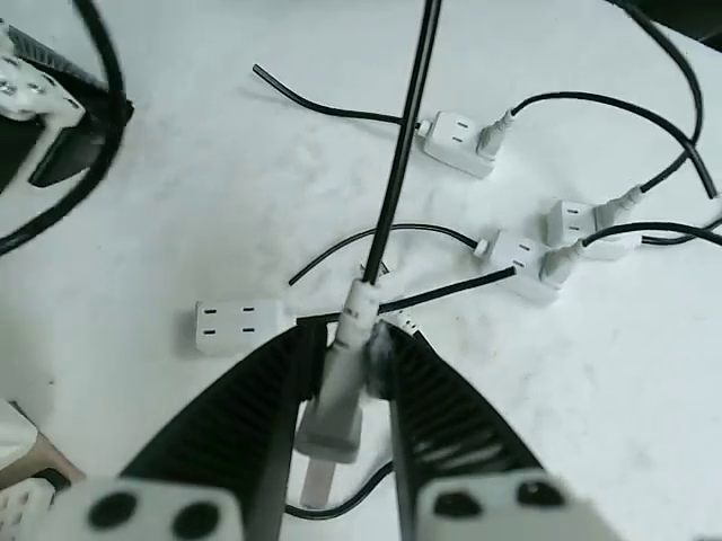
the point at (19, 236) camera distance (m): 0.315
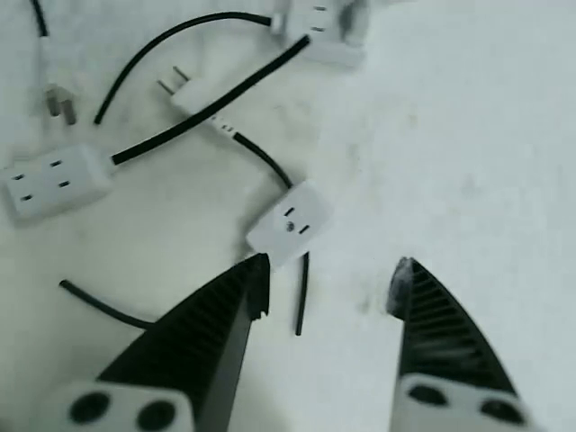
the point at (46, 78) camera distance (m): 0.236
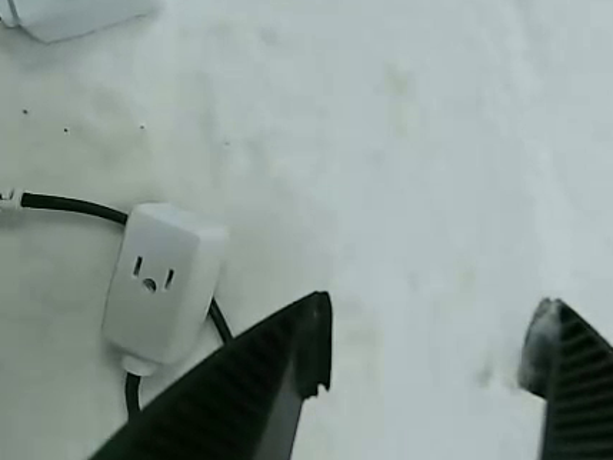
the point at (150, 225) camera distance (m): 0.207
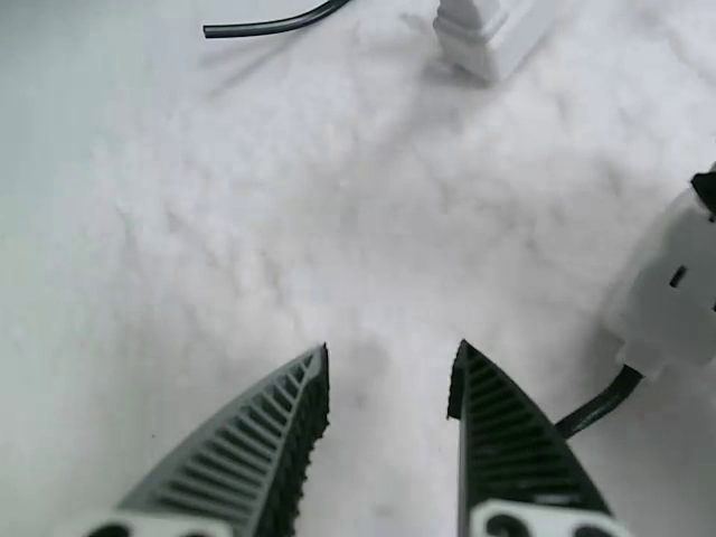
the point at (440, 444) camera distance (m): 0.156
